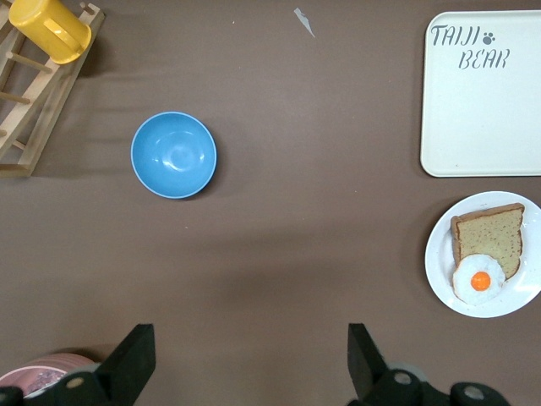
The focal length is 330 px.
Teleop here, how wide is the fried egg so I can set the jaws? Use a full sentence.
The breadth of the fried egg is about 0.084 m.
what depth is the fried egg at
Use a full sentence.
The distance between the lens and the fried egg is 0.550 m.
Estimate the camera's range to the plate at (521, 288). Use a full sentence.
The depth of the plate at (521, 288) is 0.563 m.
